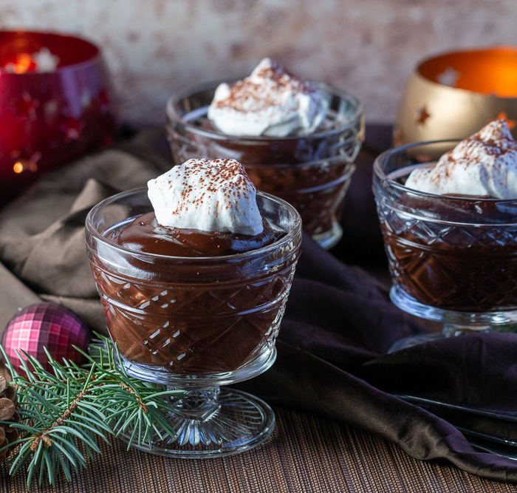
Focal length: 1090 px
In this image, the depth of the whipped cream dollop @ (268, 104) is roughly 507 mm.
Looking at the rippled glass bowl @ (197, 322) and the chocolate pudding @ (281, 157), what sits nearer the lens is the rippled glass bowl.
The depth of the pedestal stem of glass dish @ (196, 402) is 424 mm.
